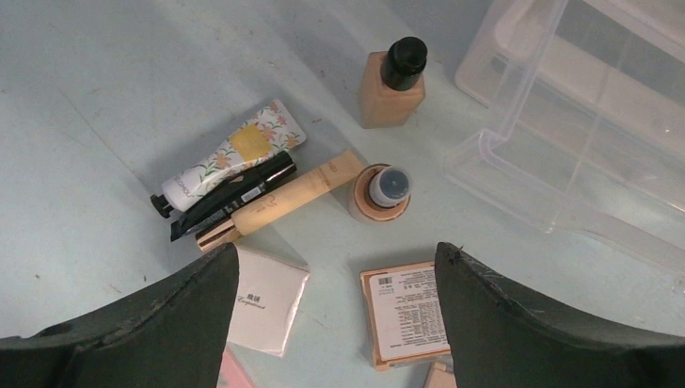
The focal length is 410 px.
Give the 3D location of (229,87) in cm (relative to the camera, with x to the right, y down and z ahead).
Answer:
(-8.5, -8.0, 30.4)

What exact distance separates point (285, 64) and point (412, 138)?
11.2 cm

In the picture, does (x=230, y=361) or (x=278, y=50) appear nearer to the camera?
(x=230, y=361)

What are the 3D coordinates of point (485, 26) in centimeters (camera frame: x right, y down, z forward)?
(11.2, -13.0, 31.7)

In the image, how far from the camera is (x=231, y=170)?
0.917 feet

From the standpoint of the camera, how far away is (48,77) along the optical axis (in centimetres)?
29.4

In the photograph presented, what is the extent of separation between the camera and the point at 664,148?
0.828ft

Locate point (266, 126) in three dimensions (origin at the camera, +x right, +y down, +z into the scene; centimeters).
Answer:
(-5.5, -4.9, 29.4)

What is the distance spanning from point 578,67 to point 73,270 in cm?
36.1

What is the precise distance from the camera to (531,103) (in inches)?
12.36

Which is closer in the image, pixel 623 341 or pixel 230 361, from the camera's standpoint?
pixel 623 341

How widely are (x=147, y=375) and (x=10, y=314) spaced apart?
278 mm

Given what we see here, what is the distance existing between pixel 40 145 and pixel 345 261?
23.6cm

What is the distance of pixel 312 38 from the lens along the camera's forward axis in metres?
0.313

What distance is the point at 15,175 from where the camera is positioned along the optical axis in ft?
0.934

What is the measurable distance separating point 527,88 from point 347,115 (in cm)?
14.8

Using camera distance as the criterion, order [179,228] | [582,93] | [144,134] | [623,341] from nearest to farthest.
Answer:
[623,341]
[582,93]
[179,228]
[144,134]

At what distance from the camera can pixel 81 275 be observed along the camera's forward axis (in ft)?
0.922

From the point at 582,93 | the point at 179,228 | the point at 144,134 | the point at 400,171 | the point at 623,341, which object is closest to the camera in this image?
the point at 623,341

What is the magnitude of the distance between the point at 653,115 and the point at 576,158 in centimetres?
7.2

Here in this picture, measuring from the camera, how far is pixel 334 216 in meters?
0.299

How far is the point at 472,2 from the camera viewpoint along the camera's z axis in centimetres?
32.6

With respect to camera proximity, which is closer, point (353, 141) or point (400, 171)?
point (400, 171)
